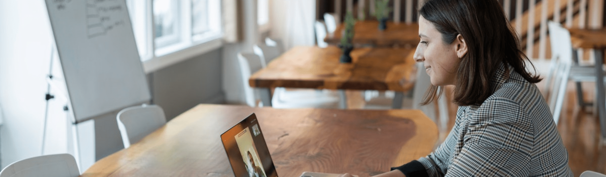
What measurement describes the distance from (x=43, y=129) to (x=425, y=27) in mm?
2205

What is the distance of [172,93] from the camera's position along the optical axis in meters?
5.19

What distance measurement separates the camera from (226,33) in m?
6.17

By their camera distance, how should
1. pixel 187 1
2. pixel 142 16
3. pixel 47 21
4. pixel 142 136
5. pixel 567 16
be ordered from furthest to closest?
pixel 567 16 > pixel 187 1 > pixel 142 16 > pixel 47 21 > pixel 142 136

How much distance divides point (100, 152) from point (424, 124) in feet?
7.54

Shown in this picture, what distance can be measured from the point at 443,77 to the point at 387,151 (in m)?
0.67

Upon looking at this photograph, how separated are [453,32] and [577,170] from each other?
120 inches

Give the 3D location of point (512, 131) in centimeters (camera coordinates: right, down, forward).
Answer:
(46, 9, 137)

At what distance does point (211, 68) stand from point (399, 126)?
3.90 meters

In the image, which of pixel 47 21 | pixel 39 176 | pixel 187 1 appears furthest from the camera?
pixel 187 1

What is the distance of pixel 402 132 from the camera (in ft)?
7.92

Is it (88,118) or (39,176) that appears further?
(88,118)

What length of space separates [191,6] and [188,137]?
11.2ft

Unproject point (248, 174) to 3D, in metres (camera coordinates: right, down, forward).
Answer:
(-0.14, 0.23, 1.61)

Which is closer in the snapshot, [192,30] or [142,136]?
[142,136]

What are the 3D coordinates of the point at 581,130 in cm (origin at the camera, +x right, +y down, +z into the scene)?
(232, 35, 516)

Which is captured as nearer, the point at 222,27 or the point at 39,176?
the point at 39,176

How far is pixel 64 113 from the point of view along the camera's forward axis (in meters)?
3.43

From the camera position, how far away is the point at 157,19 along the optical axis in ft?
16.0

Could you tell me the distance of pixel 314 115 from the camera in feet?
8.98

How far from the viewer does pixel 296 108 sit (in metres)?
2.84

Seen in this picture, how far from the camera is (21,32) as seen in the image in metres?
3.25

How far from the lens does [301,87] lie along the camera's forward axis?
347 centimetres
